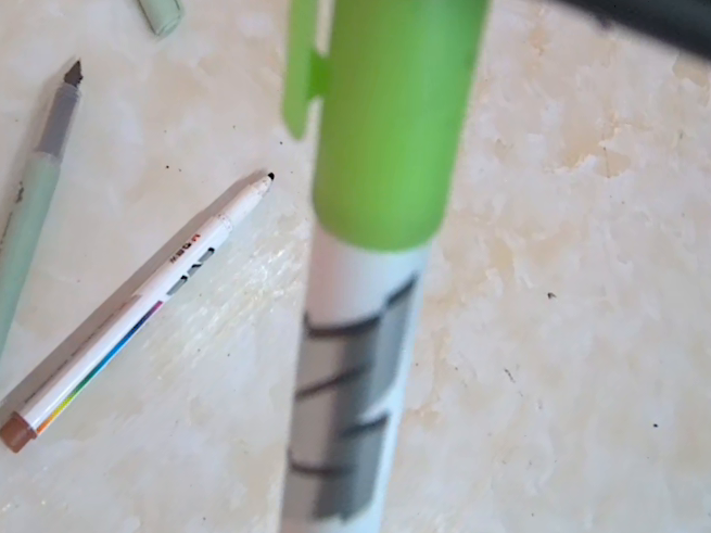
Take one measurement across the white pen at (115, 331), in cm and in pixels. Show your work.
Real size ≈ 12.8 cm
Opposite edges: (7, 444), (266, 174)
Size in pixels = sqrt((266 - 7)^2 + (444 - 174)^2) = 374 px
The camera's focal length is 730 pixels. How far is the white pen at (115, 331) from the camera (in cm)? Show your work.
Distance from the camera = focal length * real size / size in pixels = 730 * 12.8 / 374 = 25.0 cm
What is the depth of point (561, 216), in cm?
36.0
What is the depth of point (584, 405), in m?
0.326
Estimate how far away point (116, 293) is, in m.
0.259
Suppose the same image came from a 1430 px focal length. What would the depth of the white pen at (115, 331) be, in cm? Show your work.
Distance from the camera = focal length * real size / size in pixels = 1430 * 12.8 / 374 = 48.9 cm
